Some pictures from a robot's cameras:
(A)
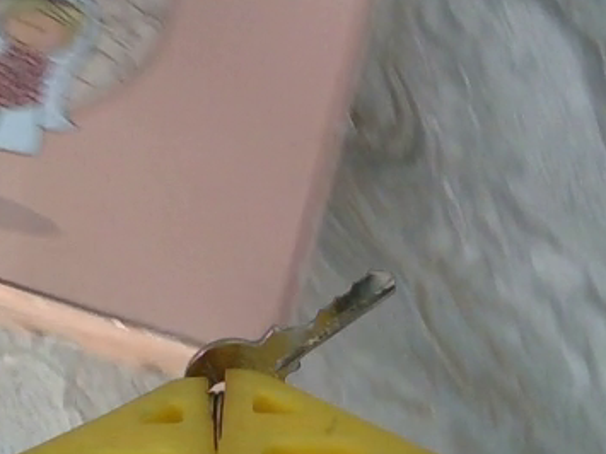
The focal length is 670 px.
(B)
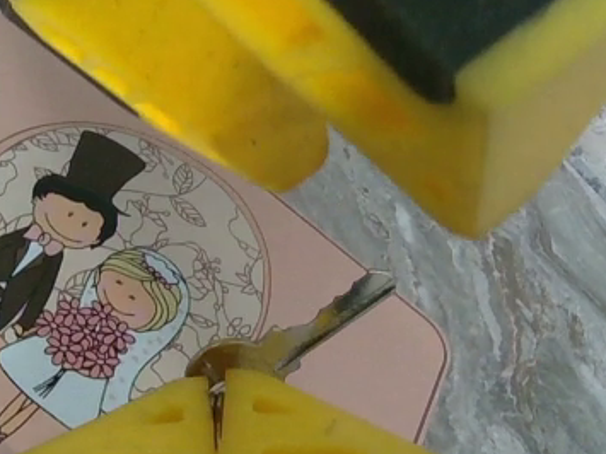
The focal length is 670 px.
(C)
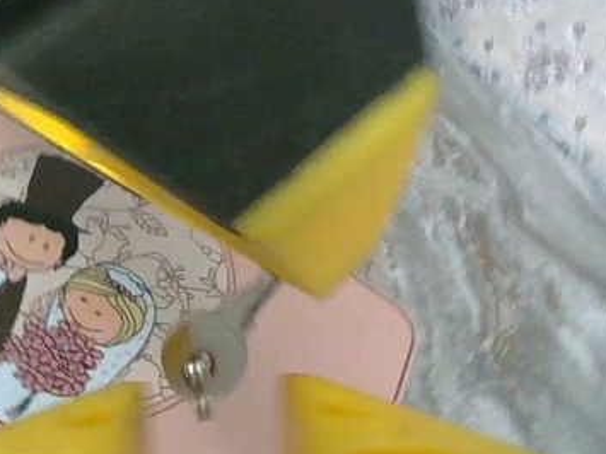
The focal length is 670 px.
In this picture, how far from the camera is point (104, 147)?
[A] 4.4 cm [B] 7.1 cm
B
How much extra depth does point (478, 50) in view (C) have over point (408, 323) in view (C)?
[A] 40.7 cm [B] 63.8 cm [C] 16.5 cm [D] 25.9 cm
A
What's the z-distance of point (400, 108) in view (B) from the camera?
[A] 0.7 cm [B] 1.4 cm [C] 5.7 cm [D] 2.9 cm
C
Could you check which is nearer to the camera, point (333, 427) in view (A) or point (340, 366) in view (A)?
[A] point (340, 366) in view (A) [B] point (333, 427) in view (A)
B
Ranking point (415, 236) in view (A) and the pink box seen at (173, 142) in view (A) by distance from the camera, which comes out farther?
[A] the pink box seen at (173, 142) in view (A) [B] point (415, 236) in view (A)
B
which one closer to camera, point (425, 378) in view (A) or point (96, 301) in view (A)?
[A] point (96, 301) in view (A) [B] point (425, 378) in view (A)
A
